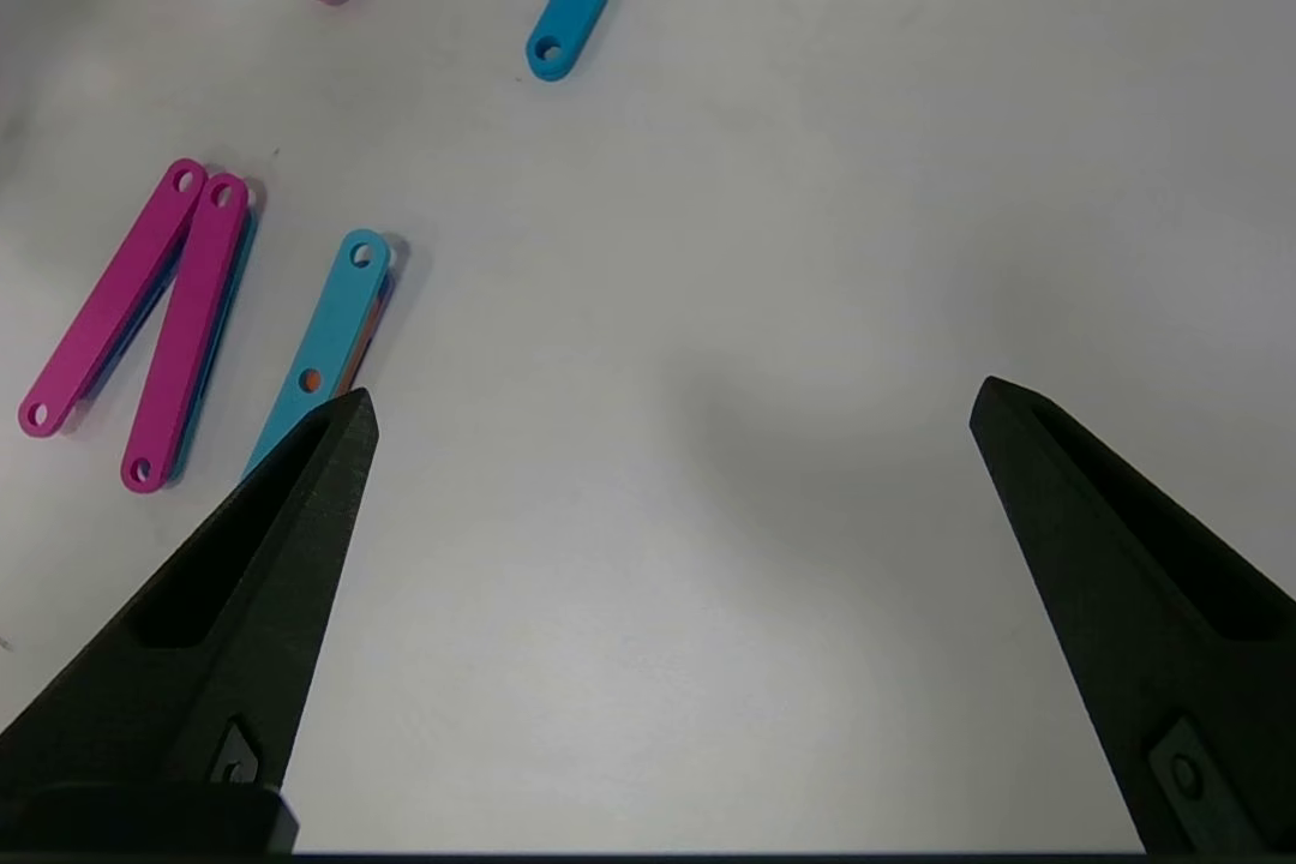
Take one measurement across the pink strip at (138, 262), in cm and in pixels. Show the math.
Actual size ≈ 12.9 cm
Endpoints: (31, 435), (199, 165)
Size in pixels = sqrt((199 - 31)^2 + (435 - 165)^2) = 318 px
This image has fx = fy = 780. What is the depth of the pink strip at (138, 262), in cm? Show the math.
Distance = focal length * actual size / size in pixels = 780 * 12.9 / 318 = 31.6 cm
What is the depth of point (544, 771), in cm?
26.1
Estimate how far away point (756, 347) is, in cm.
26.4
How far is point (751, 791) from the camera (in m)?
0.245
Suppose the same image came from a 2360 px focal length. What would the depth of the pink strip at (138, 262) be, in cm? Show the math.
Distance = focal length * actual size / size in pixels = 2360 * 12.9 / 318 = 95.7 cm
